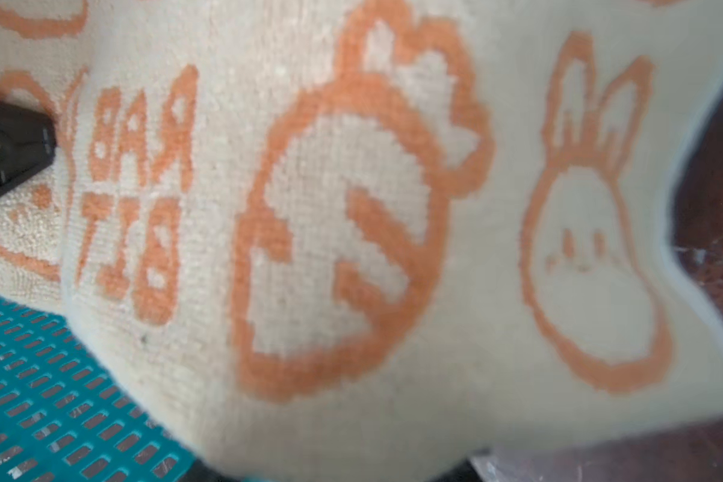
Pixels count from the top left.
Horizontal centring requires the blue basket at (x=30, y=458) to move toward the right.
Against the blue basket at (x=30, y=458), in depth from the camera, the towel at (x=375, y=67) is closer.
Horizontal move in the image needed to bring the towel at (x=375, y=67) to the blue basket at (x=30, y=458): left.
